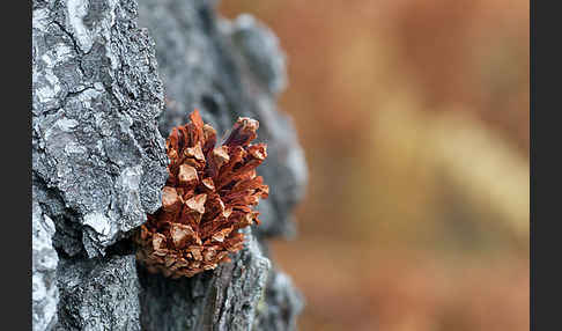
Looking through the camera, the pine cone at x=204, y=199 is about 24.6 cm away.
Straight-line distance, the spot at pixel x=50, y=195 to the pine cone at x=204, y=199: 4.0 cm.
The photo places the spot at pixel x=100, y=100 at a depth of 24.0 cm.
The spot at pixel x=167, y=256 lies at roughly 25.3 cm from the camera.
